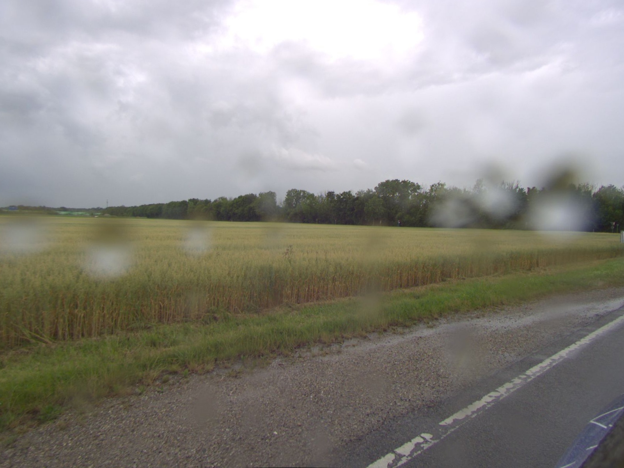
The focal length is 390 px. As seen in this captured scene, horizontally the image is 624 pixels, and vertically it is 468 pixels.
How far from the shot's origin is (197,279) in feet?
23.9

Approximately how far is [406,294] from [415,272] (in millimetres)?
2964

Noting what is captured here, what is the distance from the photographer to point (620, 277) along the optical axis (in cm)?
1198

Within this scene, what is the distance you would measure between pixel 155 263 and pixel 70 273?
1850 mm

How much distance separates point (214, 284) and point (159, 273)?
113 centimetres

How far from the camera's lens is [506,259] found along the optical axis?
16.2 meters

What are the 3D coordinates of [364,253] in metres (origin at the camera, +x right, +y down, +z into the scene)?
(1.66, 0.59, 12.31)

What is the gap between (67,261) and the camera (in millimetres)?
7095

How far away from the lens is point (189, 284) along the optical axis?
7.24 m

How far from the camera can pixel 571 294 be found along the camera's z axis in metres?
9.44

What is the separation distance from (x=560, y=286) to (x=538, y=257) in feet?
31.4

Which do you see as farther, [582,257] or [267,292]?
[582,257]

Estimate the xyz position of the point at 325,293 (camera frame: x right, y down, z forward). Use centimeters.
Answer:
(33, 139, 949)

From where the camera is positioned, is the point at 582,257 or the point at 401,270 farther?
the point at 582,257

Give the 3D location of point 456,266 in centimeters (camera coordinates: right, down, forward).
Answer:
(493, 108, 1359)

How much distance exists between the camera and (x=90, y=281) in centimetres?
611

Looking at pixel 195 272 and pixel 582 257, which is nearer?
pixel 195 272

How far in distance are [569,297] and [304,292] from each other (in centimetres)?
593

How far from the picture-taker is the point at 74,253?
863cm

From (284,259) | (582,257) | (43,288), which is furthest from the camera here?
(582,257)

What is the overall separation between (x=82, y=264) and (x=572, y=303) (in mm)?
9860

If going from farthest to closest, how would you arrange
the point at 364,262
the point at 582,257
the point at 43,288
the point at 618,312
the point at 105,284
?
the point at 582,257
the point at 364,262
the point at 618,312
the point at 105,284
the point at 43,288

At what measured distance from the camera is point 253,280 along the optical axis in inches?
336
